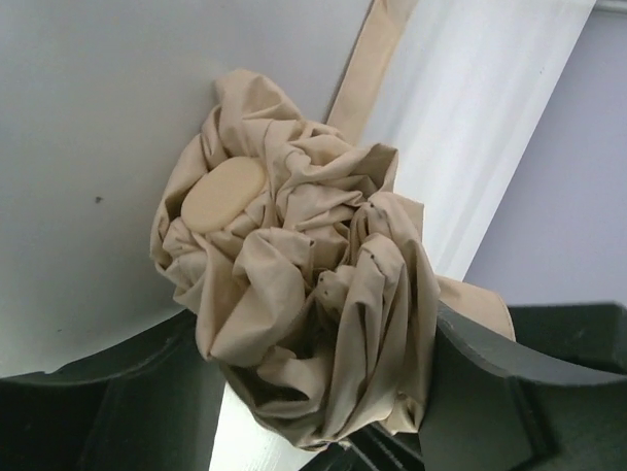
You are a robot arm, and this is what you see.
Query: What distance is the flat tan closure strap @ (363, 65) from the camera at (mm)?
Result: 161 millimetres
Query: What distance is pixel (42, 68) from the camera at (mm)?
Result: 75 millimetres
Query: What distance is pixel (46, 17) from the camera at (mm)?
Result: 72 millimetres
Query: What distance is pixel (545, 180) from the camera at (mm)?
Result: 694 millimetres
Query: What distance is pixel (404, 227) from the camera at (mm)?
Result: 98 millimetres
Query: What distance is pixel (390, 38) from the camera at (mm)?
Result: 168 millimetres
